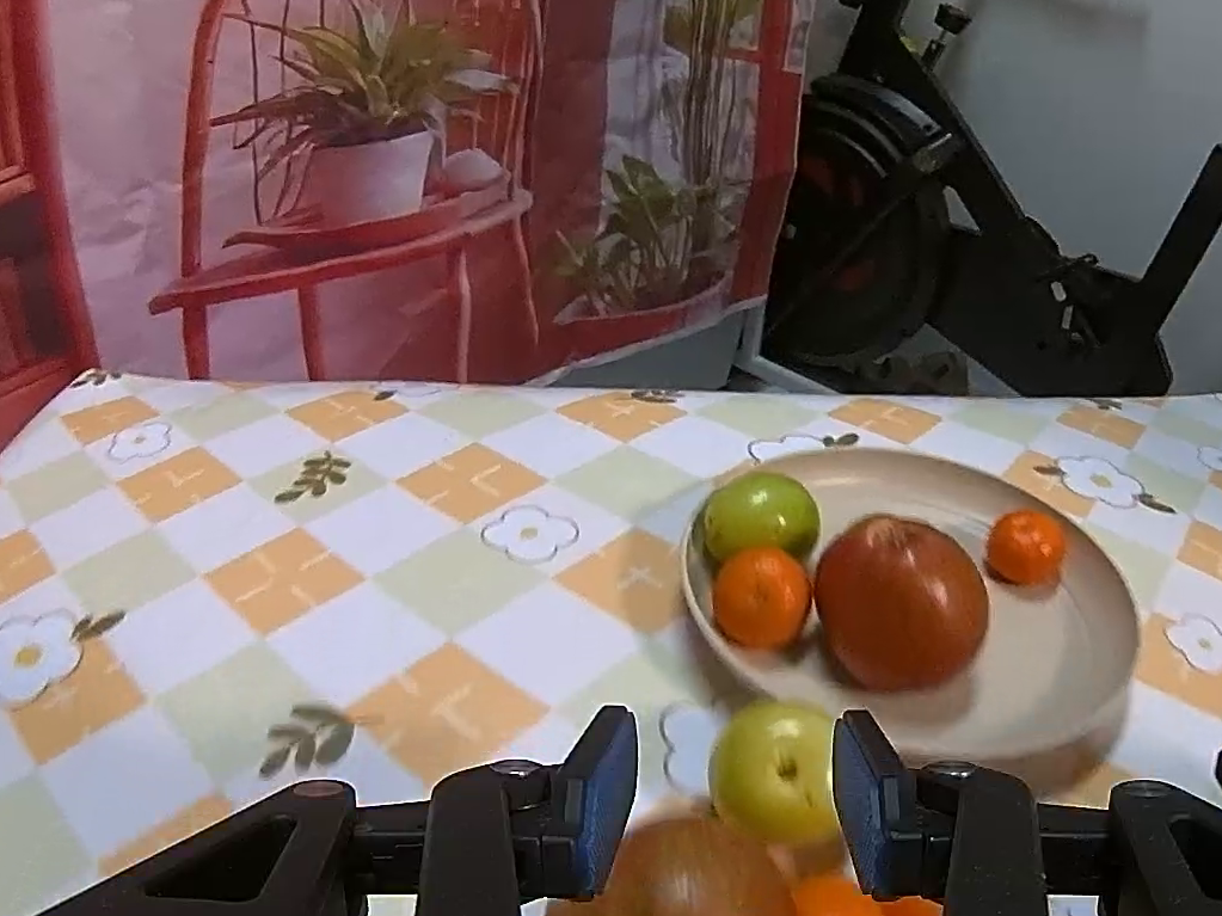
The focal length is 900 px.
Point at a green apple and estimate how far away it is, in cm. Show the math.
Position in the image: (771, 758)
Edge pixels: (768, 701), (776, 843)
Size in pixels = √((776 - 768)² + (843 - 701)²) = 142 px
Actual size ≈ 4.4 cm
Distance = focal length × actual size / size in pixels = 900 × 4.4 / 142 = 27.9 cm
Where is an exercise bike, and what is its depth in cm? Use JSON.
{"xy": [870, 258], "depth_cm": 139.5}
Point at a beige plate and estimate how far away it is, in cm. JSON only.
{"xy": [1049, 672], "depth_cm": 35.2}
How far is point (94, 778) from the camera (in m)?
0.25
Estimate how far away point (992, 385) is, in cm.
143.3
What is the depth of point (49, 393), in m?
0.60
